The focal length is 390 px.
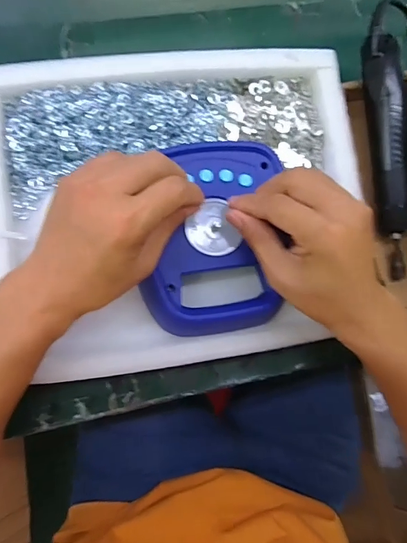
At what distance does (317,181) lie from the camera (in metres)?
0.311

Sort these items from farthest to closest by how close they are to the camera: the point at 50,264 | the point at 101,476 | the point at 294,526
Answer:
the point at 101,476 > the point at 294,526 > the point at 50,264

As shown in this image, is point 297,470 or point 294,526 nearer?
point 294,526

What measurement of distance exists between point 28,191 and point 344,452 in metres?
0.534

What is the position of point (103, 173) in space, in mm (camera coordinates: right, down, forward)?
(-71, -70, 278)

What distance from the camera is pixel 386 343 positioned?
1.097 feet

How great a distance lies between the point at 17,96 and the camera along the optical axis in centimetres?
36.9

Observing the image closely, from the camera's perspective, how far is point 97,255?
10.22 inches

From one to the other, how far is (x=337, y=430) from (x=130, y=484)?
300 mm

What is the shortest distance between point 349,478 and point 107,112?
568 mm

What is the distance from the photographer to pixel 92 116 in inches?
14.72

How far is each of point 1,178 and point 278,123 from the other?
27.7 centimetres

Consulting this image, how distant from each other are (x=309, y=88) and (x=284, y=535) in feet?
1.594

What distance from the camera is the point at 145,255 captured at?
0.295 meters

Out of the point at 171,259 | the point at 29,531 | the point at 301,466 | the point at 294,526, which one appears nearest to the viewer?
the point at 171,259

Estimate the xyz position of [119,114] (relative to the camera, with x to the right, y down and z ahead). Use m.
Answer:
(-0.081, -0.151, 0.379)

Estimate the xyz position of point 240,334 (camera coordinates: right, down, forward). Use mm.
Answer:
(35, 60, 371)

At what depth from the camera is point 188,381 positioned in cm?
39.5

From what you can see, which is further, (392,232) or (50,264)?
(392,232)

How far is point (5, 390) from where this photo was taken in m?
0.292

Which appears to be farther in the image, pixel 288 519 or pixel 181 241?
pixel 288 519

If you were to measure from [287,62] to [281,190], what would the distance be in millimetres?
181

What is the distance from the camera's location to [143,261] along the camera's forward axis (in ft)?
0.967
